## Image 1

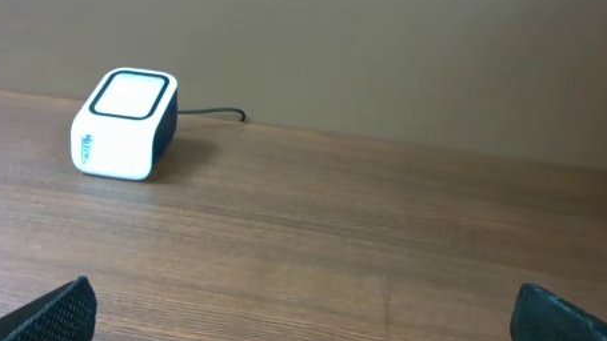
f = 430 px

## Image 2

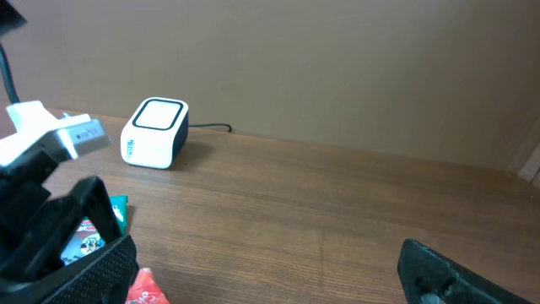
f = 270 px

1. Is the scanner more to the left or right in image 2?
Left
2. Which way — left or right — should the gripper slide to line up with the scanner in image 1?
Left
